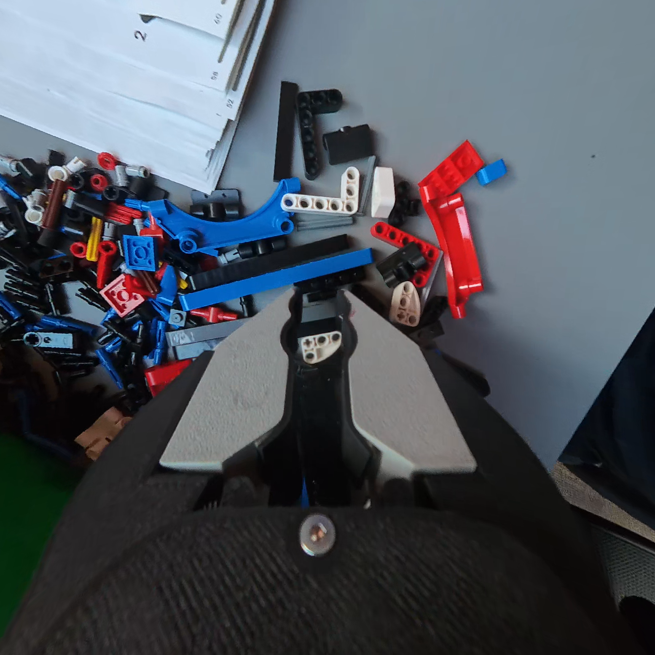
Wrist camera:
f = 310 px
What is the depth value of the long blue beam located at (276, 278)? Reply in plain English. The depth is 15.6 cm.
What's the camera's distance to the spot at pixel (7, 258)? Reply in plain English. Approximately 14.3 cm.
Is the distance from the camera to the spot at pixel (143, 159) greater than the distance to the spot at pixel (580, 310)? no
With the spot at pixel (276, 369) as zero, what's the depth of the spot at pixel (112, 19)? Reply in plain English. Something like 4.5 cm.
